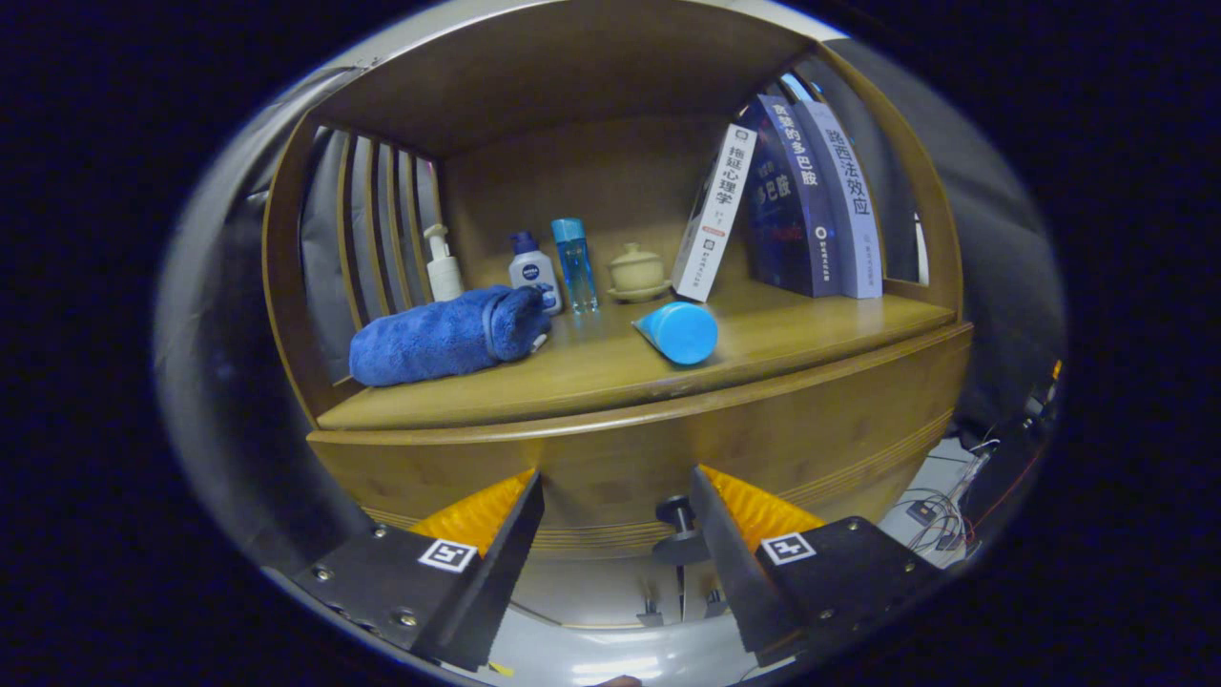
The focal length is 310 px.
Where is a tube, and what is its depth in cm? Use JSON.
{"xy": [678, 332], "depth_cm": 15.1}
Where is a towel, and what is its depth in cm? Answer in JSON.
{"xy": [444, 334], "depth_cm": 19.7}
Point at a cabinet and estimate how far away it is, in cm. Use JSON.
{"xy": [610, 447], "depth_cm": 13.6}
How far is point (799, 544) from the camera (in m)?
0.06
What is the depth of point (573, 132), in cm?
38.5
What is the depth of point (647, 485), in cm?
14.3
